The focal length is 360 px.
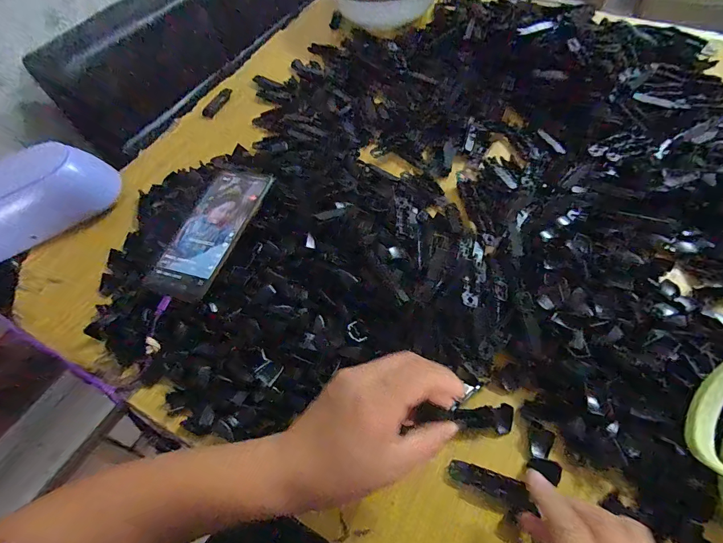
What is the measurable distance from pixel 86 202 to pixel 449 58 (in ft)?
1.828

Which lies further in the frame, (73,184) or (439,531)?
(73,184)

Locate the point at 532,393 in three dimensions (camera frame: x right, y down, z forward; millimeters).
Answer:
(144, 103, 307)

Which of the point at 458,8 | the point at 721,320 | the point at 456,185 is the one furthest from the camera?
the point at 458,8

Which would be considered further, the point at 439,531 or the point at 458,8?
the point at 458,8

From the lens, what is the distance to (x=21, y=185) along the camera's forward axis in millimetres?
396

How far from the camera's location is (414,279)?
1.152 ft

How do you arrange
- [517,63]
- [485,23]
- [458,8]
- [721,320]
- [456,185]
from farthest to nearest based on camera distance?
[458,8] > [485,23] > [517,63] > [456,185] > [721,320]

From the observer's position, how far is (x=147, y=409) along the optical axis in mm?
334

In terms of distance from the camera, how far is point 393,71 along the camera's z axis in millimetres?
554

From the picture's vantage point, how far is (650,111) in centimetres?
44.4

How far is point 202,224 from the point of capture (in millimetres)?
392

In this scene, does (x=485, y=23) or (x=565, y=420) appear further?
(x=485, y=23)

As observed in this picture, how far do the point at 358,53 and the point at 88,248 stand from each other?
48.7cm

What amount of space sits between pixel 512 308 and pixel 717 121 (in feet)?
1.229

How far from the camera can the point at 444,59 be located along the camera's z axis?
1.757 ft

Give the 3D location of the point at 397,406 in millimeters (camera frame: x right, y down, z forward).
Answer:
(21, 78, 210)

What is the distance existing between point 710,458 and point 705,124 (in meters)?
0.417

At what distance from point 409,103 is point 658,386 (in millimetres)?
423

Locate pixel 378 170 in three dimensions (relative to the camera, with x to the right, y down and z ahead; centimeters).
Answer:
(2.1, -12.7, 45.7)

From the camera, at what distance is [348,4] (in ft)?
2.206

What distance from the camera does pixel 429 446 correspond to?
23.0 centimetres

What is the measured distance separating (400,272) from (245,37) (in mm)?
1131
